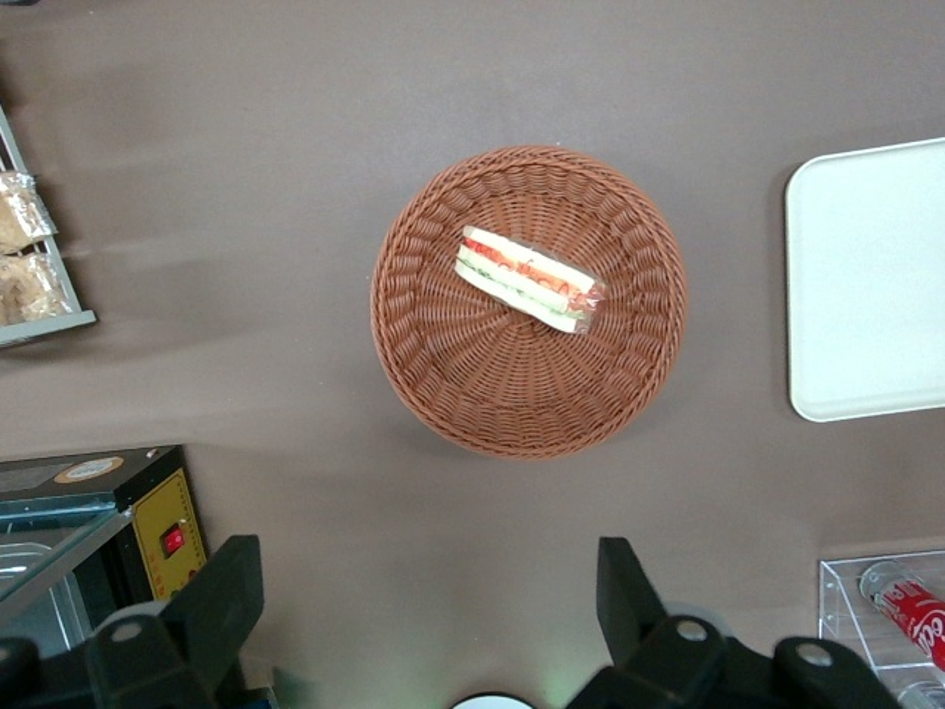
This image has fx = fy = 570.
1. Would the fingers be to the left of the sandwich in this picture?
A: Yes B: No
A
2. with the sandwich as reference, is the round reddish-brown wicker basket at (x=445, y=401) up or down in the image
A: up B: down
B
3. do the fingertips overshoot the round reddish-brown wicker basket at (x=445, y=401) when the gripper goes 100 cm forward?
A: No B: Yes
B
